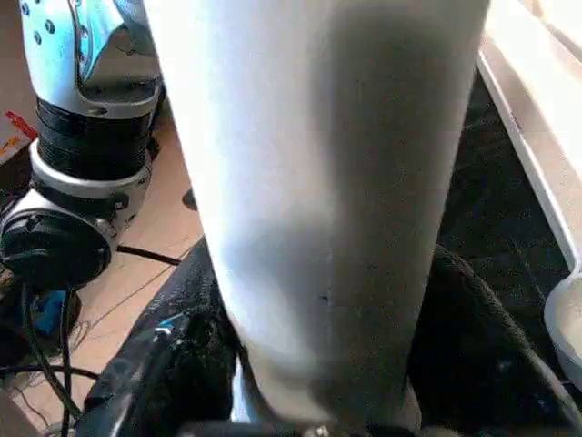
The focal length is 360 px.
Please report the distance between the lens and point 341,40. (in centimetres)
3.9 cm
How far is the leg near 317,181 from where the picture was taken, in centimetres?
4.8 cm
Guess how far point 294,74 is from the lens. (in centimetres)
4.1 cm
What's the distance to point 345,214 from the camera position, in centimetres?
5.1 cm
